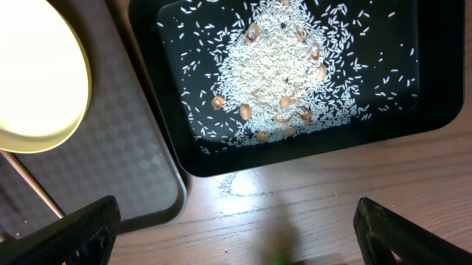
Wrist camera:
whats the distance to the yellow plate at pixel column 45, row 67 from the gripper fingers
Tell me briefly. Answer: roughly 291 mm
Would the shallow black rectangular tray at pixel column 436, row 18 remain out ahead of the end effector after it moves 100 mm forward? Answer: yes
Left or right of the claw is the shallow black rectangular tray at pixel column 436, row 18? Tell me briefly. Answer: Right!
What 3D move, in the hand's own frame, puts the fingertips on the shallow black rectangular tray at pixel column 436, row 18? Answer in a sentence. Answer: Move the gripper 181 mm right, 75 mm up and 165 mm forward.
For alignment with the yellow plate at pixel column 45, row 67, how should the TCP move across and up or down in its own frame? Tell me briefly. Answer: The gripper should go 212 mm left and 26 mm up.
